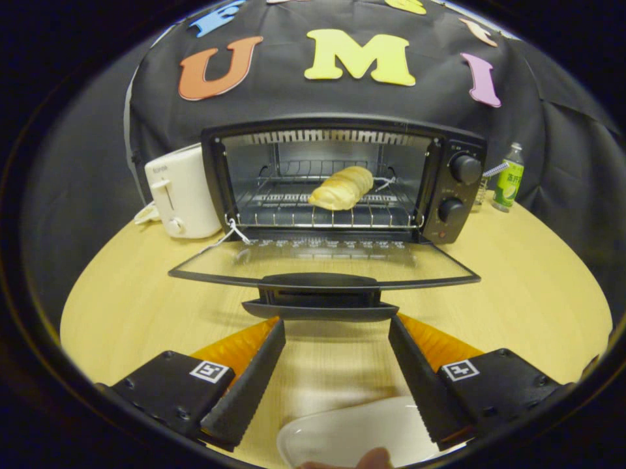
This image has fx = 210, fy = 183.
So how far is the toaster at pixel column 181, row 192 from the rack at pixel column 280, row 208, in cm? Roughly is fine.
Estimated: 15 cm.
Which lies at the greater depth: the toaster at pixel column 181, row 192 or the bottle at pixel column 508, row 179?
I'd go with the bottle.
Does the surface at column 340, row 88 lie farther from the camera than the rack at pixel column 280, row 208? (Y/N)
Y.
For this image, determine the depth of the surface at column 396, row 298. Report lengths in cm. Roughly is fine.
The surface at column 396, row 298 sits about 20 cm away.
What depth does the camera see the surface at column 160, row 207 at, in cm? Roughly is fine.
I'd estimate 28 cm.
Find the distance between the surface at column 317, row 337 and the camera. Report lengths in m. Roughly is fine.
Somewhere near 0.17 m.
